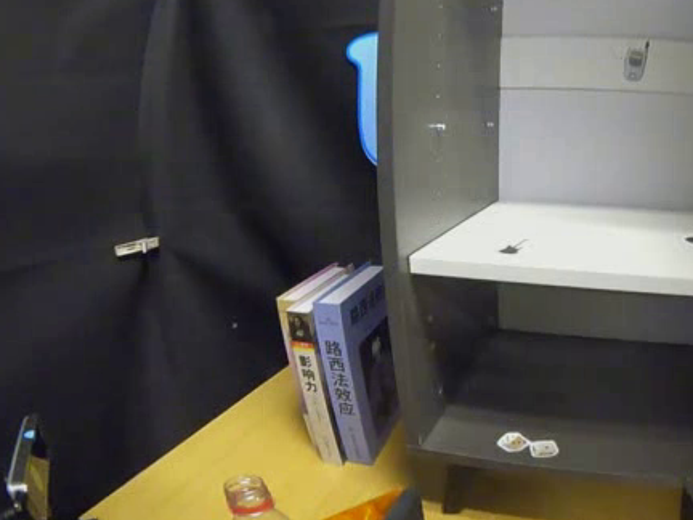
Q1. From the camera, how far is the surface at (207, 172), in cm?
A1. 105.5

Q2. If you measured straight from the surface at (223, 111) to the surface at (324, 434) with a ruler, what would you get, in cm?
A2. 68.3

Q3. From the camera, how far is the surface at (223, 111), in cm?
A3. 95.5

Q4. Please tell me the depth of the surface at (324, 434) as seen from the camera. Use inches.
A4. 24.8

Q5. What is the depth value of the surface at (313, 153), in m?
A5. 0.909

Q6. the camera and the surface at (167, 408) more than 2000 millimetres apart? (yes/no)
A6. No.

